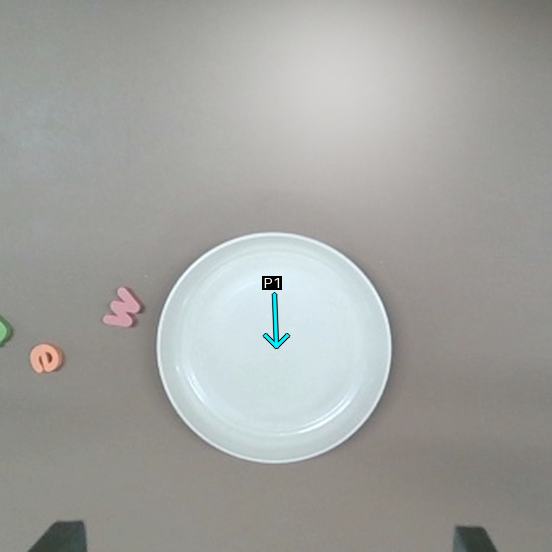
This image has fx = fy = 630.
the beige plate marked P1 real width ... 20.2 cm
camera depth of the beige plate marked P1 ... 54.8 cm
